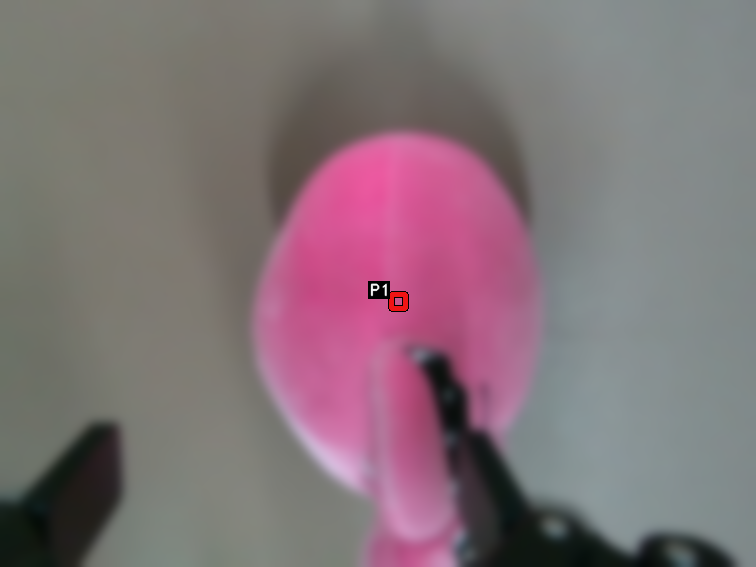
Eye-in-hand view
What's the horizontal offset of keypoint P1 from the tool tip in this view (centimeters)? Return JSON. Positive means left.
{"left_cm": -3.7}
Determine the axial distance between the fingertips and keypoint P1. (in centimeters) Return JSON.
{"estimate_cm": 4.9}
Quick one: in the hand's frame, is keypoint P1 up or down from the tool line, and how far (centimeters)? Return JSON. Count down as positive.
{"down_cm": -3.9}
